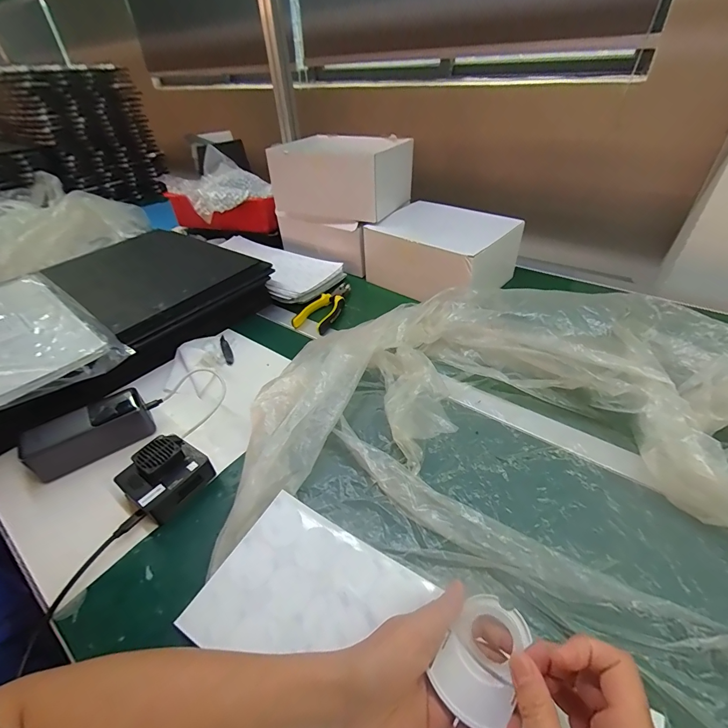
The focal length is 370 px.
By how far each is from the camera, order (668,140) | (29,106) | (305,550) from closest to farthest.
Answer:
(305,550) < (29,106) < (668,140)

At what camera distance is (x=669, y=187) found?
4.223 feet

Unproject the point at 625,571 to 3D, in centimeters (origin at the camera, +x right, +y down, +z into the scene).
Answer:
(23.8, 18.9, 33.2)

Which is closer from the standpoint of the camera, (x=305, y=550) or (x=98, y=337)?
(x=305, y=550)

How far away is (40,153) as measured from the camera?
1.064 m

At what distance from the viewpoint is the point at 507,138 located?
5.202 ft

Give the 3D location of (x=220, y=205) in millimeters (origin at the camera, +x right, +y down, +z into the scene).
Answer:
(-339, -374, 864)

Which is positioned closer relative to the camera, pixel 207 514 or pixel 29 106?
pixel 207 514

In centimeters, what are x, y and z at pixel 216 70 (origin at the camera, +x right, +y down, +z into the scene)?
(-83.8, -167.2, 208.3)

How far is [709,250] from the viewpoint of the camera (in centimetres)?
85.4

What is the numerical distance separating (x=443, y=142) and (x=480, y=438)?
1.812 m

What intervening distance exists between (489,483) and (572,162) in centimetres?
151.4

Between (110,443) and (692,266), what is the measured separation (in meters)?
1.236

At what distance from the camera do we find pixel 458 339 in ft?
1.795

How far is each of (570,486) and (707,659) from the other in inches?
6.16

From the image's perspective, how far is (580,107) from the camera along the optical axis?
1.301 m

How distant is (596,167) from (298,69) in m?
1.543

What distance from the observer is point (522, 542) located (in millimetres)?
348

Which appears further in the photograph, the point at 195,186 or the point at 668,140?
the point at 668,140

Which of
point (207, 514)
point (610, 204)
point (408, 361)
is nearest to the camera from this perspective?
point (207, 514)

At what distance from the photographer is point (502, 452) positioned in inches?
17.22

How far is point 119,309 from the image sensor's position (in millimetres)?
594

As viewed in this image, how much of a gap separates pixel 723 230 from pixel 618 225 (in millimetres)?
684
